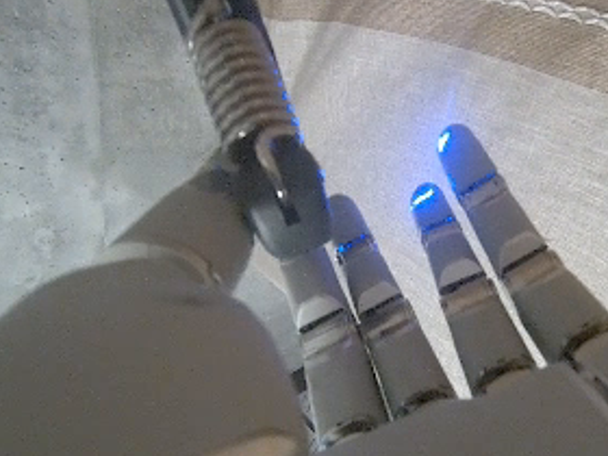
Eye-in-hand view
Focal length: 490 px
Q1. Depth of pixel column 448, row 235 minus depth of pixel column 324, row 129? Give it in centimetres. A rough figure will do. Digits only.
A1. -60

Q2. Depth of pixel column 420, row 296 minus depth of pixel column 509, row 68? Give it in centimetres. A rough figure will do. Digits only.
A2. 14

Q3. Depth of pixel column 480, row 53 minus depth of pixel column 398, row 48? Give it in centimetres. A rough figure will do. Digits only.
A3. -9

